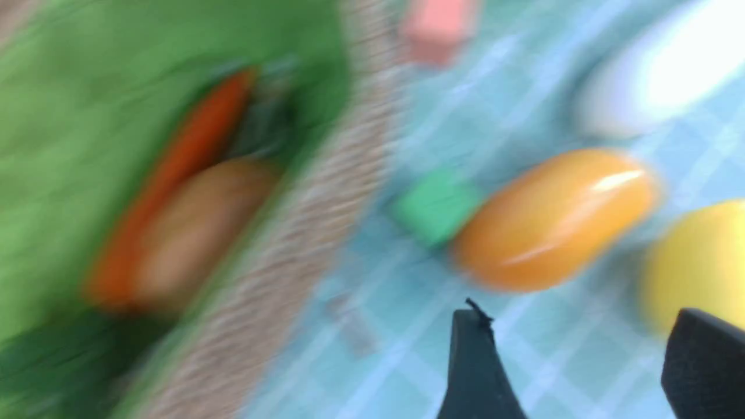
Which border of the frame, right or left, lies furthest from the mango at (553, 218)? left
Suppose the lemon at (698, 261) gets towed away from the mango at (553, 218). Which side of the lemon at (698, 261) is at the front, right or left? right
